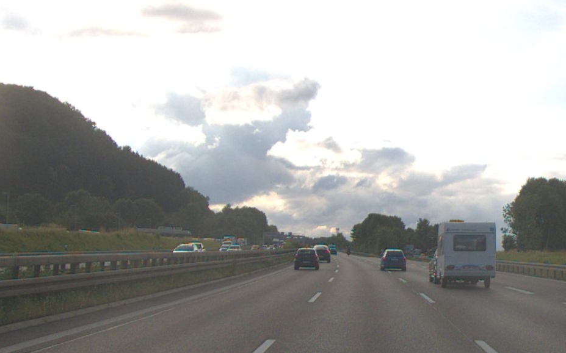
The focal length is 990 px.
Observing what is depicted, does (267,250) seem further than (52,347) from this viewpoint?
Yes

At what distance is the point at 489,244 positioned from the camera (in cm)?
3647

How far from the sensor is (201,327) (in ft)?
61.8

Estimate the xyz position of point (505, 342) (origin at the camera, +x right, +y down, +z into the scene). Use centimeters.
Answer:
(355, 254, 1541)

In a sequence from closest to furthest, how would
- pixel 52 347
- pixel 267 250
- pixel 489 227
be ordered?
pixel 52 347 → pixel 489 227 → pixel 267 250

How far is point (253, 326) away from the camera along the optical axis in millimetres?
19012

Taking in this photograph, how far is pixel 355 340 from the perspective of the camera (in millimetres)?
16037

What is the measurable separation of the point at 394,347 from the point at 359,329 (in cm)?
348

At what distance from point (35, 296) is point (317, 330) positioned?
22.7ft

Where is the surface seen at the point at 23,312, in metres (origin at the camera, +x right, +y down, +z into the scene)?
(-4.99, 2.54, 19.82)

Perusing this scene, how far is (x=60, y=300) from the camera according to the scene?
22387mm

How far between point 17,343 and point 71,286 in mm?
7516

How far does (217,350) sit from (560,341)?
5727 millimetres

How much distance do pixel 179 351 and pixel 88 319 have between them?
675 cm

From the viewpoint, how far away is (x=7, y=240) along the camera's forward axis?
82.8 m

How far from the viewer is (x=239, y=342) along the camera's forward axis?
15931 millimetres

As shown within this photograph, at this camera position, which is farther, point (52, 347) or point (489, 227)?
point (489, 227)

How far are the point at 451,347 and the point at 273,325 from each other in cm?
498

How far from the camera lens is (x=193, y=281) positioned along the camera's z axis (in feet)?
123

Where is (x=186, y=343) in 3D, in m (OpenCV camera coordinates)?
(-1.53, 2.54, 15.93)

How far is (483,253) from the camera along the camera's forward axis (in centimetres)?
3638

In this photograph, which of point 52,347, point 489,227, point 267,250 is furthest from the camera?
point 267,250
